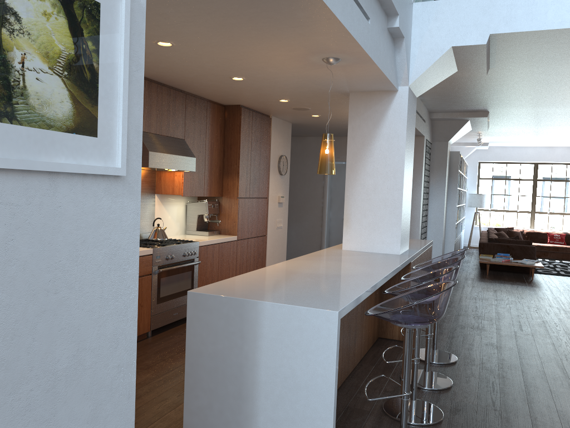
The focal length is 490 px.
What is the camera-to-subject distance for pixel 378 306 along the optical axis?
287 centimetres

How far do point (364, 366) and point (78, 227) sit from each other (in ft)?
11.4

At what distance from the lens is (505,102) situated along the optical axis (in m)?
7.80

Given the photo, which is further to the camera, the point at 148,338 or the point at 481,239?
the point at 481,239

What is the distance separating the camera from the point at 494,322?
19.1 ft

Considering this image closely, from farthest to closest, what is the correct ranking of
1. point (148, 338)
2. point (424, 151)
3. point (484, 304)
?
point (424, 151) → point (484, 304) → point (148, 338)

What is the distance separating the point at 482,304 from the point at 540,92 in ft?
10.2

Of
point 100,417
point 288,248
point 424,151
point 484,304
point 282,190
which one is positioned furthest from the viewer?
point 288,248

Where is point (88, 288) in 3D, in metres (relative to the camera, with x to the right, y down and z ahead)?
(-0.48, 0.18, 1.21)

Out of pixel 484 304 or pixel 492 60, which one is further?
pixel 484 304

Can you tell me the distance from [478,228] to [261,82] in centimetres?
1163

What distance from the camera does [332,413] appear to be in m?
2.52

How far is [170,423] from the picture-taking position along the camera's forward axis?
9.98 ft

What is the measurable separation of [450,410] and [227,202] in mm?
3727

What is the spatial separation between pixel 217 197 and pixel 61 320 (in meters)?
5.20

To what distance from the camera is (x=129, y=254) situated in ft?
4.41

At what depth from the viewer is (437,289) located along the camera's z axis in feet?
9.26

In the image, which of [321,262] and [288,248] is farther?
[288,248]

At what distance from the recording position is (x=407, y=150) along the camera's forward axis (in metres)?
5.06

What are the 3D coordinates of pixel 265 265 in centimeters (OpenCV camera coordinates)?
(-28, 74, 709)

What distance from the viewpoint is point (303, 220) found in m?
9.54

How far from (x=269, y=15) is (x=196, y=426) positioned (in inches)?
96.4

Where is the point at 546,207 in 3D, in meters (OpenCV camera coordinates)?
(7.56, -0.20, 14.26)
